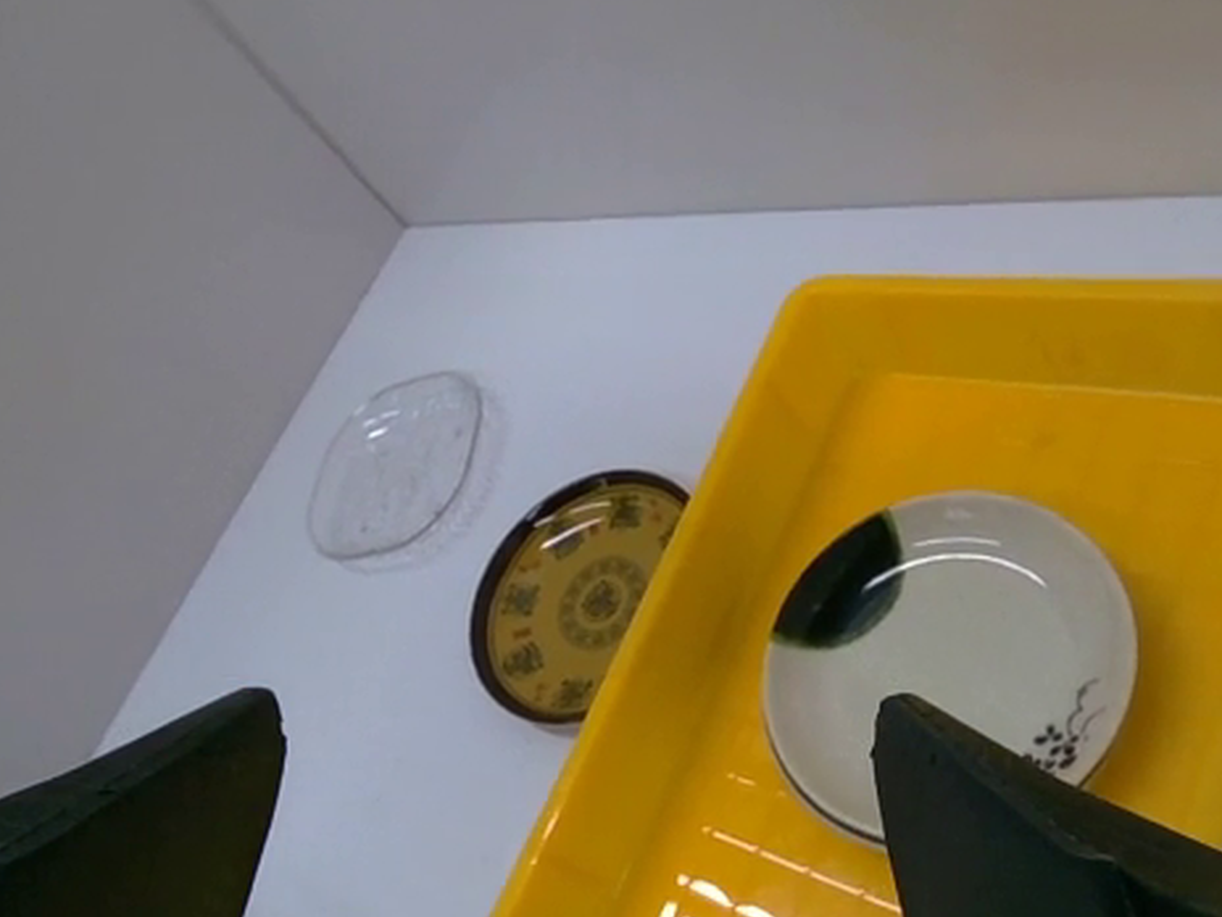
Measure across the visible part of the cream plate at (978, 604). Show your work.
Actual span: about 15.2 cm
Edge pixels: (763, 708), (1128, 602)
Apparent span = sqrt((1128 - 763)^2 + (708 - 602)^2) = 380 px
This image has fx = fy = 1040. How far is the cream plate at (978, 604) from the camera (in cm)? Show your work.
Depth = focal length * actual span / apparent span = 1040 * 15.2 / 380 = 41.6 cm
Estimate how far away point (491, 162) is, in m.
0.732
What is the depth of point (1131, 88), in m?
0.458
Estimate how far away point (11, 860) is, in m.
0.084
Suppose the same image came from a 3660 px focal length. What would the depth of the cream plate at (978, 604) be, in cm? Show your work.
Depth = focal length * actual span / apparent span = 3660 * 15.2 / 380 = 146.4 cm
